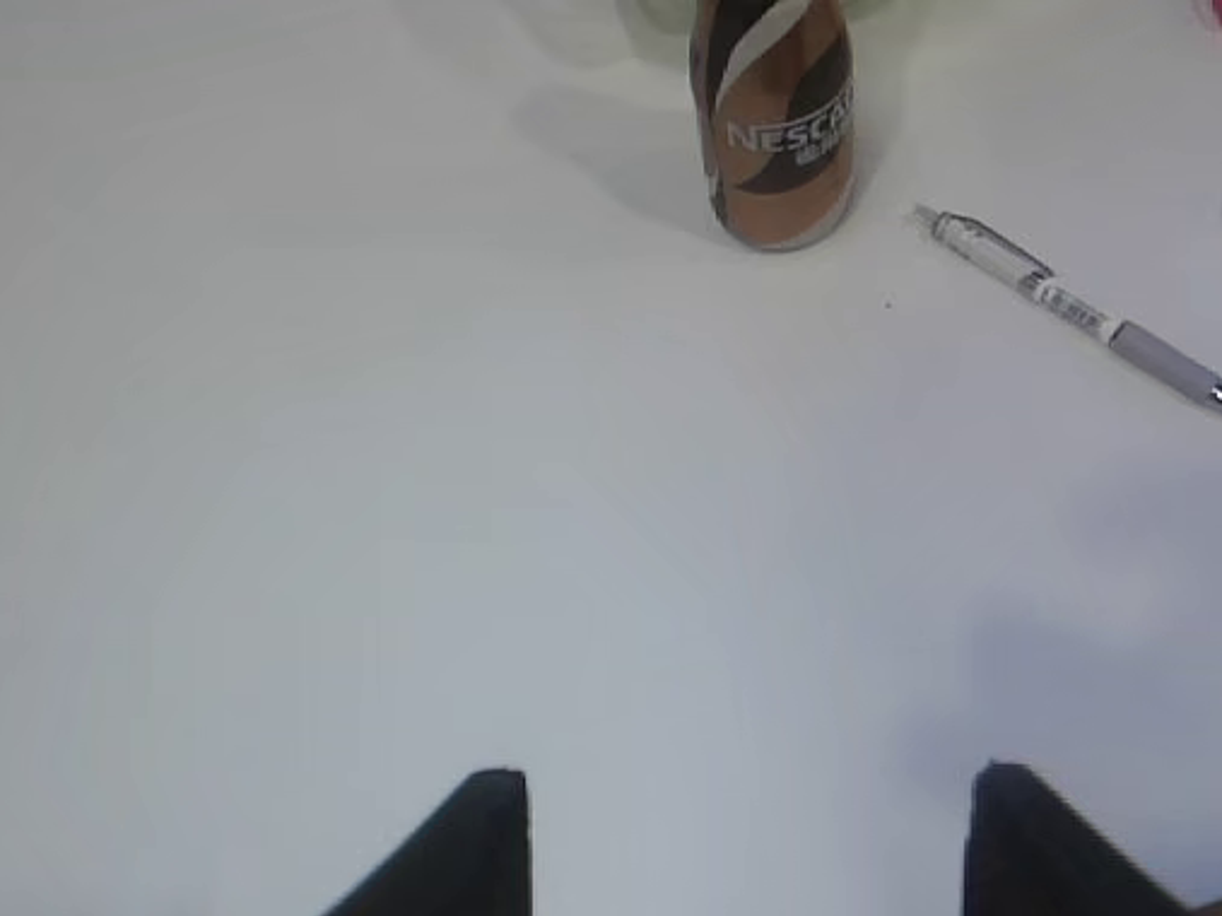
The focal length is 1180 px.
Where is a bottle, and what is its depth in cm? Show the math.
Location: (767, 59)
Edge pixels: (700, 125), (852, 125)
Span in pixels = 852 - 700 = 152 px
Physical span ≈ 5.4 cm
Depth = focal length · physical span / span in pixels = 1180 · 5.4 / 152 = 41.9 cm
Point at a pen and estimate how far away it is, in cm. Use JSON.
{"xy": [977, 242], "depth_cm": 45.2}
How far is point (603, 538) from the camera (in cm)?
42.2
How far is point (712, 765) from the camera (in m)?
0.38
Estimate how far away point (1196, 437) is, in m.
0.41
